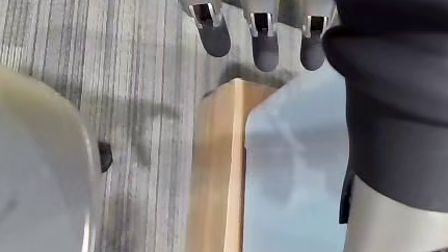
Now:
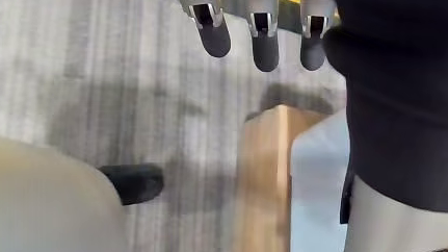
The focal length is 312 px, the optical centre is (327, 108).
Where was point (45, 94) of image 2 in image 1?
out of view
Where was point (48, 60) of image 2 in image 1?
out of view
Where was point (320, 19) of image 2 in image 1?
on the gripper
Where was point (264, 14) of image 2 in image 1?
on the gripper
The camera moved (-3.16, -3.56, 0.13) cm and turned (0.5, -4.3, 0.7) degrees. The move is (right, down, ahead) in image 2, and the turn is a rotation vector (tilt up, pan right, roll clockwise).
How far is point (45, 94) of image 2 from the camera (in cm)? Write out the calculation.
In image 1: out of view, so can't triangulate
Depth by eye ~ 48.8 cm
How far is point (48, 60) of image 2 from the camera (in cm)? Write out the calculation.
In image 1: out of view, so can't triangulate
Depth by eye ~ 49.6 cm
